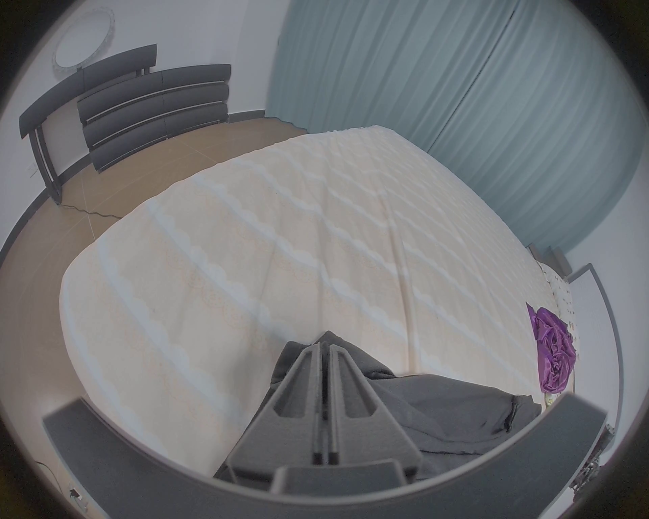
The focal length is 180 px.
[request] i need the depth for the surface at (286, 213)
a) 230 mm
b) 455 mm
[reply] a
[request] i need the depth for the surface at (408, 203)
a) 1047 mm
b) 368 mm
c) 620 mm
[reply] b
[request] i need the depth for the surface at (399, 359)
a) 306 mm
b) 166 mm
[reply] b
